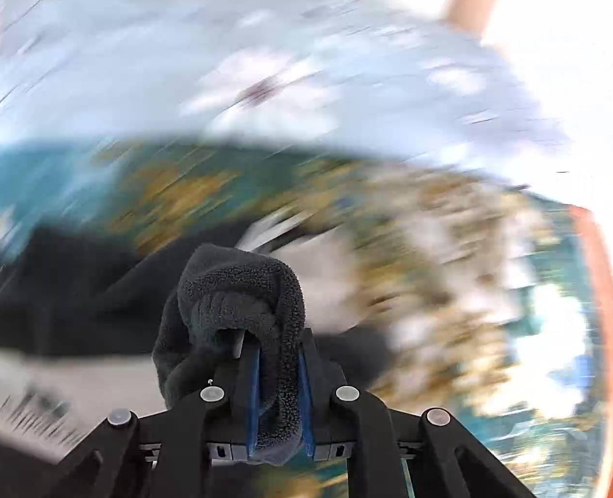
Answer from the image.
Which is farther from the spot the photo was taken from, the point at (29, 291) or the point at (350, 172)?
The point at (350, 172), I'd say.
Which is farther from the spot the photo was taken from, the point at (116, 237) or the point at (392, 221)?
The point at (392, 221), I'd say.
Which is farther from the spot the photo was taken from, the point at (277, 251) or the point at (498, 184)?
The point at (498, 184), I'd say.
